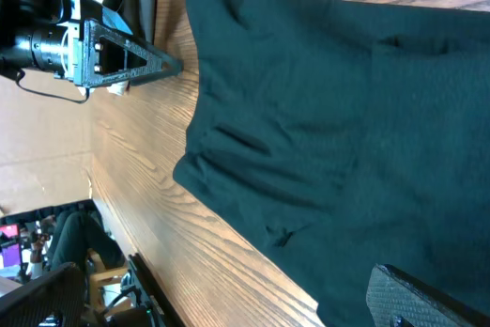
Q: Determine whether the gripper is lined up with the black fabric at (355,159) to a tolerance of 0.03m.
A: No
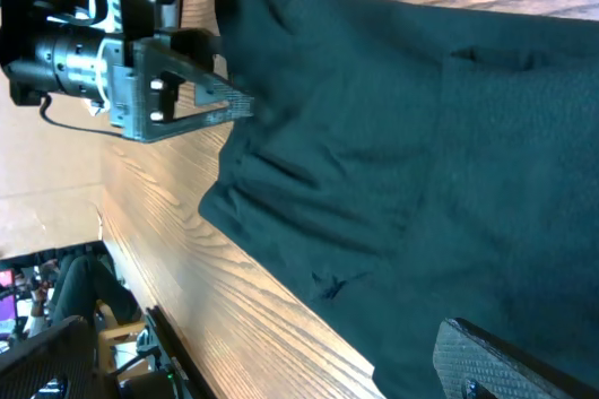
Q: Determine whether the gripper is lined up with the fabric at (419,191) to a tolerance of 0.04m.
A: No
